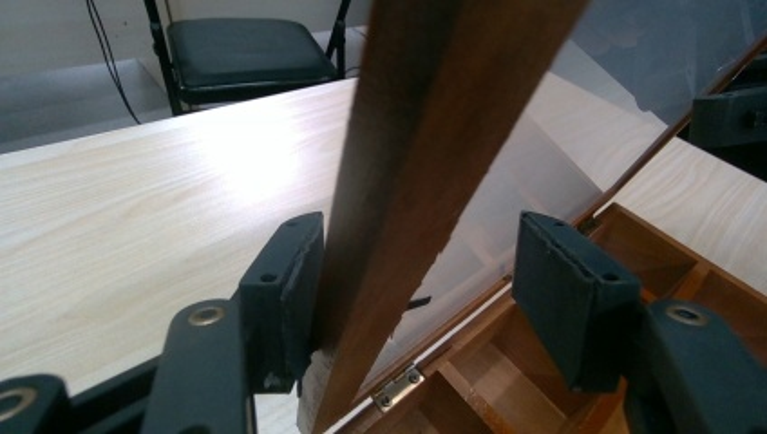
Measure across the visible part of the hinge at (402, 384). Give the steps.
Actual size ≈ 2.3 cm
Edge pixels: (377, 405), (418, 371)
Size in pixels = √((418 - 377)² + (405 - 371)²) = 53 px
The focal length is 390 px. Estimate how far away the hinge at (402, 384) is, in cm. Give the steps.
Depth = focal length · actual size / size in pixels = 390 · 2.3 / 53 = 16.9 cm
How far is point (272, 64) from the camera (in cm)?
96.3
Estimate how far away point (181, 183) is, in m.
0.312
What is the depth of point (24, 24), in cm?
104.4
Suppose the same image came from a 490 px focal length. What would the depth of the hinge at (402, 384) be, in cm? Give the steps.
Depth = focal length · actual size / size in pixels = 490 · 2.3 / 53 = 21.3 cm
